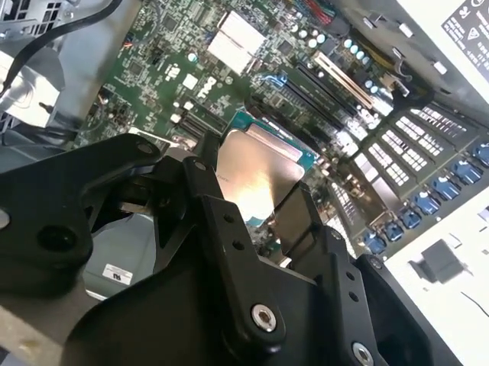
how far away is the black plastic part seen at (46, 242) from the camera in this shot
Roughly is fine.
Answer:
about 0.06 m
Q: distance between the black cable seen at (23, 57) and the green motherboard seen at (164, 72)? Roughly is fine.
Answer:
about 0.12 m
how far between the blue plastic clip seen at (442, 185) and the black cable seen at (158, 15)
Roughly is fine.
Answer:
about 0.30 m
